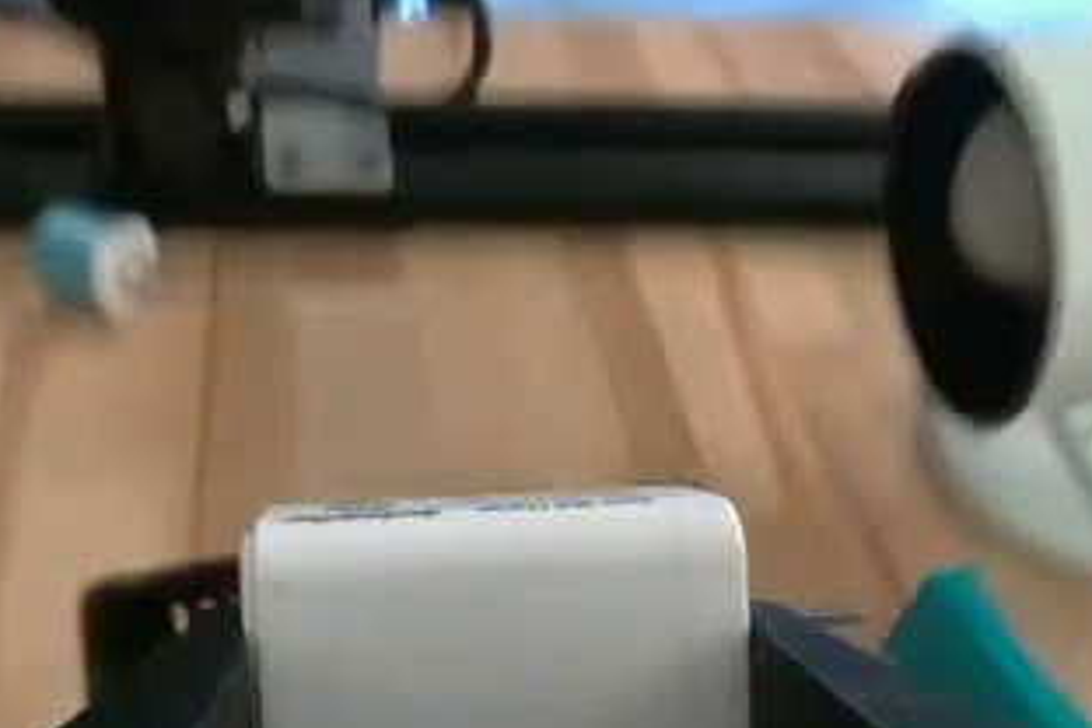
Input: Could a parallel gripper set to 60 millimetres close around the blue-capped spool at (x=89, y=243)? Reply YES or NO.
Output: YES.
Input: depth of the blue-capped spool at (x=89, y=243)
[millimetres] Digits only.
Output: 401
